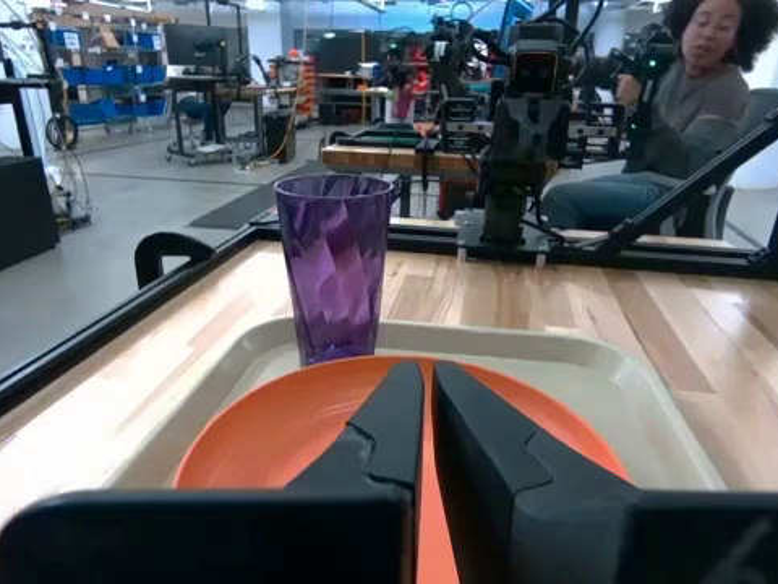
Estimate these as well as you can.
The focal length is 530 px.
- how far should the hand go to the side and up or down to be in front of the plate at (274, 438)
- Left 0.084 metres, down 0.141 metres
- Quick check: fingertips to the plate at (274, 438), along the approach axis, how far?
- ~0.183 metres
